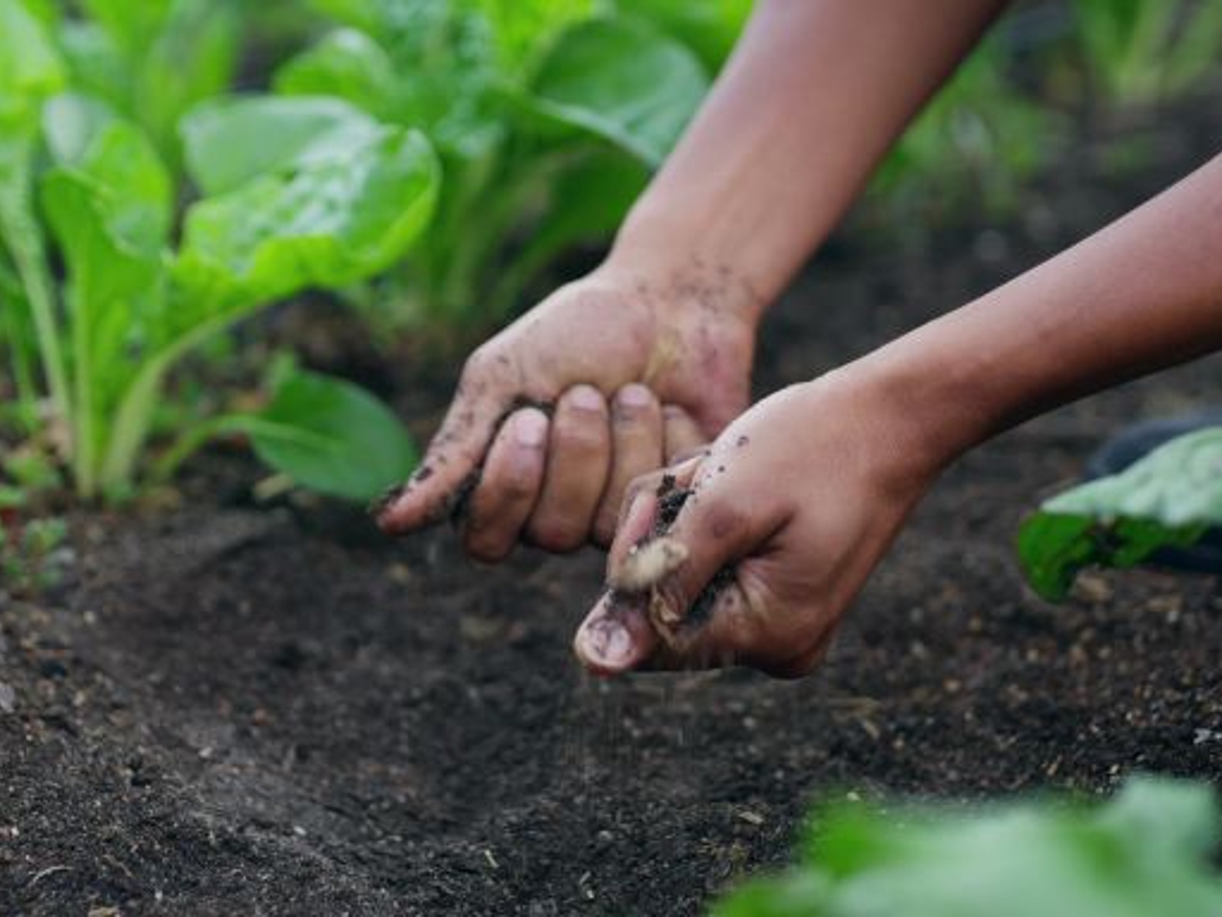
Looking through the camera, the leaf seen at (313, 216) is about 100.7 centimetres away.
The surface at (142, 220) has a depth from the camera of 104.6 centimetres.
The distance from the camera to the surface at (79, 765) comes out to 89.3 centimetres.
